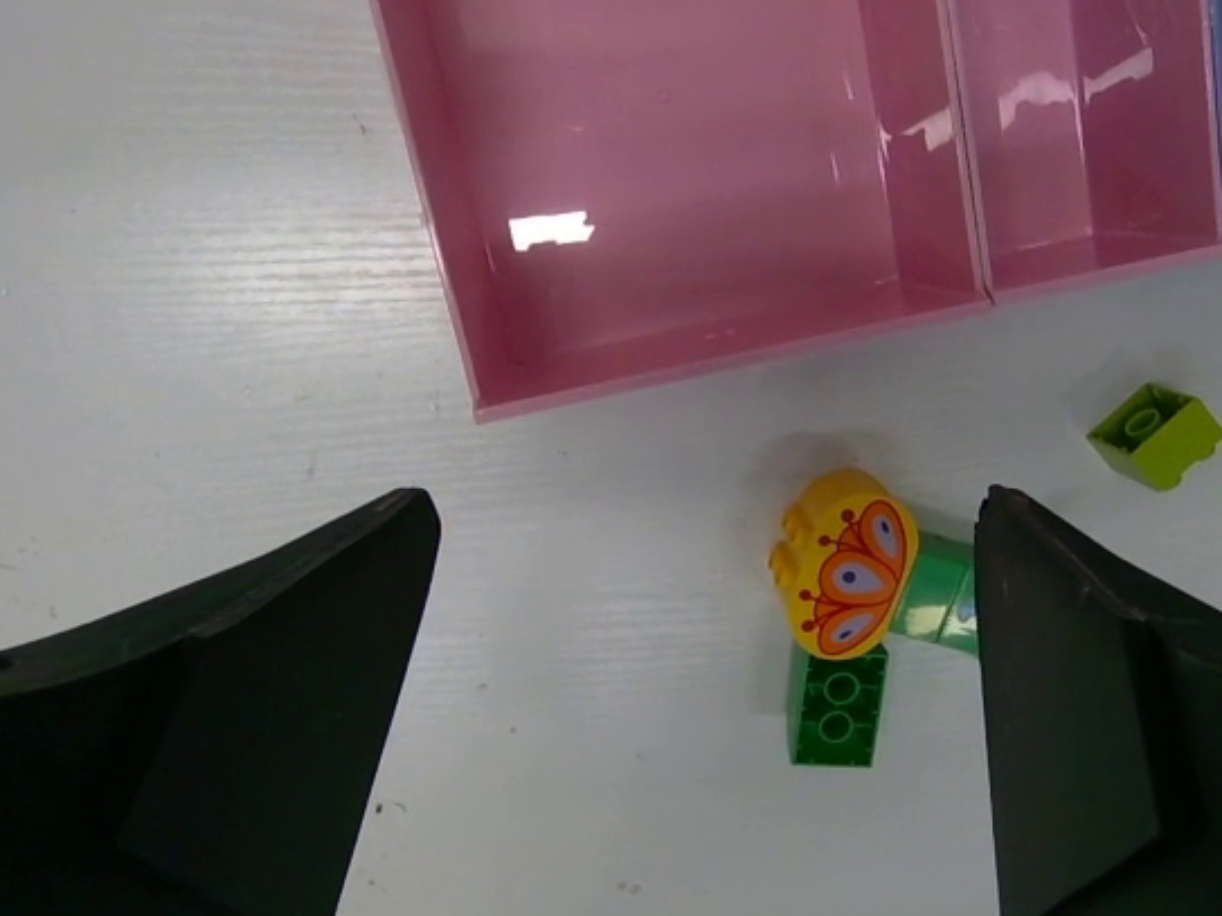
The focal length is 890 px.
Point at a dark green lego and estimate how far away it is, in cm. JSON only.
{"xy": [836, 698], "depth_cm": 33.0}
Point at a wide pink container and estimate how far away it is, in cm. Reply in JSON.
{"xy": [712, 138], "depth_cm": 30.4}
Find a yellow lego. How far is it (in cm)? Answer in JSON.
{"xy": [842, 563], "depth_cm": 30.8}
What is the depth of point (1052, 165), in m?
0.316
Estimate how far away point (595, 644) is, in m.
0.340
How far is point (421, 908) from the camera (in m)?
0.356
